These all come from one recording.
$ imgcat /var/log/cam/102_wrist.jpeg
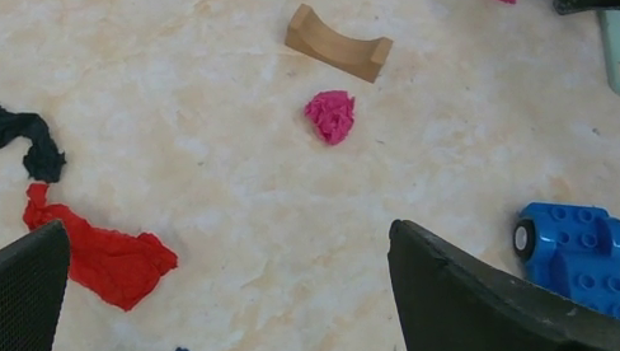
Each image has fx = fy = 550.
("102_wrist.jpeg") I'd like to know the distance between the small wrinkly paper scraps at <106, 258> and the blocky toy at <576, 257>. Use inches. 11.3 inches
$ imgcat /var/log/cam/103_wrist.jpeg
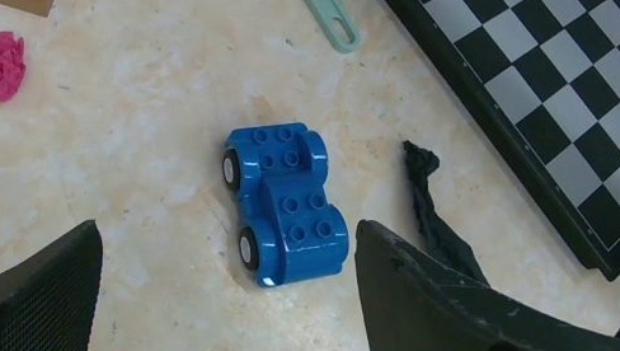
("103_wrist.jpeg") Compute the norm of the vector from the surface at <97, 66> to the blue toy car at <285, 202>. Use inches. 5.7 inches
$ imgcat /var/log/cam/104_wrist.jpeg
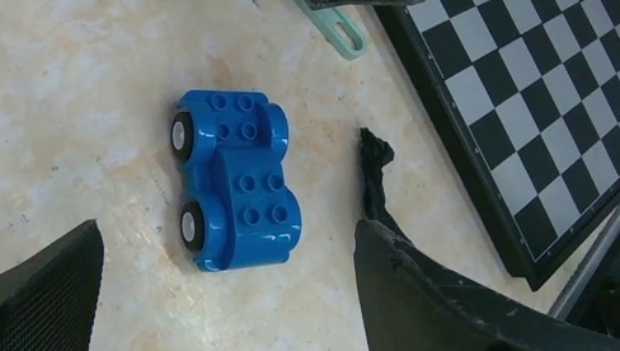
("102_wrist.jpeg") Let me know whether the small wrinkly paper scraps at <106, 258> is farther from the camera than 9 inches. yep
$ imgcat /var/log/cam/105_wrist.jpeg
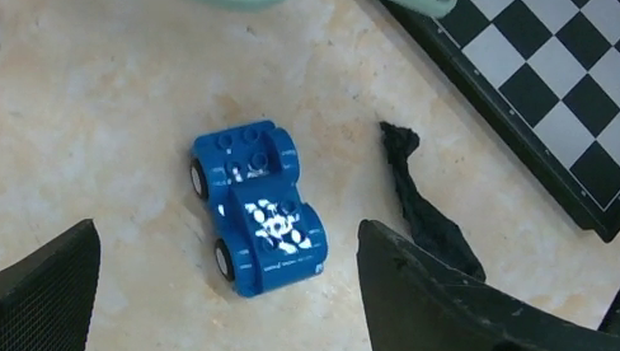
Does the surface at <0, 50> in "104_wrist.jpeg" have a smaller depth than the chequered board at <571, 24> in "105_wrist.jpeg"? yep
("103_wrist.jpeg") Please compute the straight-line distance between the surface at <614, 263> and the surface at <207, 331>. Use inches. 11.2 inches
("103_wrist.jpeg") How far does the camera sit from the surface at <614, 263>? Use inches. 16.1 inches
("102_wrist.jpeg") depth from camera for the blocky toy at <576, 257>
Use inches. 13.8 inches
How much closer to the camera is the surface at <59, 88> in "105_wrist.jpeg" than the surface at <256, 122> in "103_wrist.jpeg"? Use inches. 1.9 inches
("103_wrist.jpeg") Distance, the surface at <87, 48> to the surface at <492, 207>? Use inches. 11.7 inches
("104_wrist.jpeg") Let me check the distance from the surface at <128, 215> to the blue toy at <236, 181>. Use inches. 2.3 inches
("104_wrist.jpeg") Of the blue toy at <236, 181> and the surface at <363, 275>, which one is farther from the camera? the blue toy at <236, 181>
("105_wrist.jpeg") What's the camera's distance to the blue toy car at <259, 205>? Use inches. 11.6 inches
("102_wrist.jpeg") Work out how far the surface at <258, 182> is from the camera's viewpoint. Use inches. 15.2 inches
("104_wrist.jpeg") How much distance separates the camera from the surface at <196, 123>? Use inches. 10.6 inches
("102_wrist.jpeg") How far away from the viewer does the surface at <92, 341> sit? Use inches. 13.1 inches
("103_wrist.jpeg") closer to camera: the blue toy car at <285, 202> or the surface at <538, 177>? the blue toy car at <285, 202>
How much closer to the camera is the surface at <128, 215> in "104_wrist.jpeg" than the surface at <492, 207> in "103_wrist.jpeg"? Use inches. 5.5 inches
